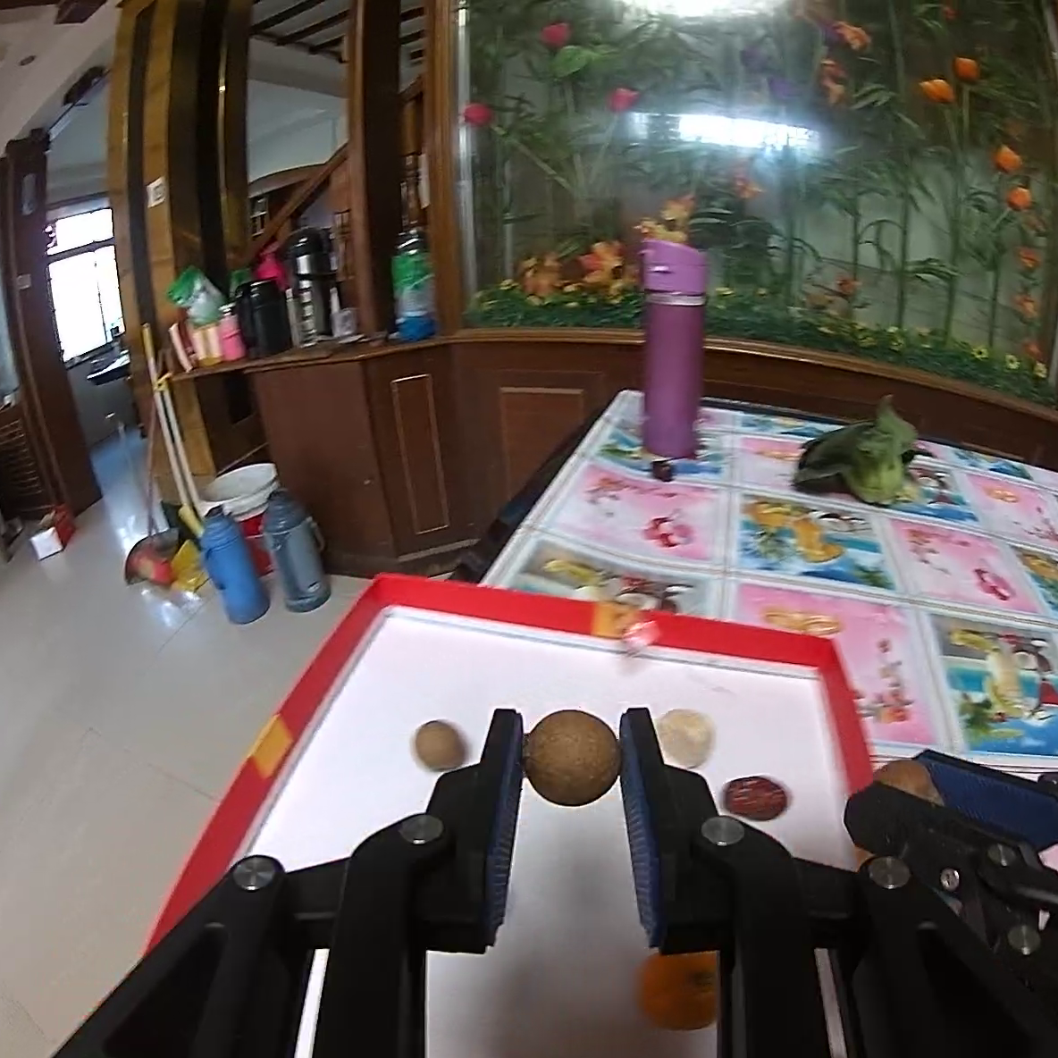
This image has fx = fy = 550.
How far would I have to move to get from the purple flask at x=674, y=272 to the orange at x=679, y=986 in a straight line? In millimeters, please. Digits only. 520
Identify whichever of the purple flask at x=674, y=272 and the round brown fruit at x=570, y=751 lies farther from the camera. purple flask
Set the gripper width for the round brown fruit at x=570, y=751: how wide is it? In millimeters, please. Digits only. 20
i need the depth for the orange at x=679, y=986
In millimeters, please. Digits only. 135
